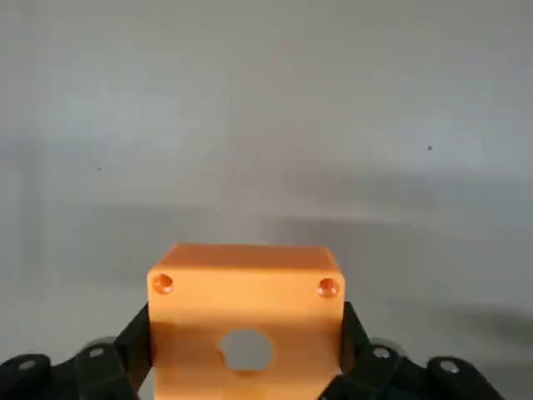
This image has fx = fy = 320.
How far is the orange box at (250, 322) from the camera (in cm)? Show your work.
Physical size ≈ 7.4 cm
Edge pixels: (150, 322), (341, 322)
Size in pixels = 341 - 150 = 191 px
Distance = focal length · physical size / size in pixels = 320 · 7.4 / 191 = 12.4 cm
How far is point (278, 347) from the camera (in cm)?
12.7
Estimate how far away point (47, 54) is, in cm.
27.8
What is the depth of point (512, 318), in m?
0.324
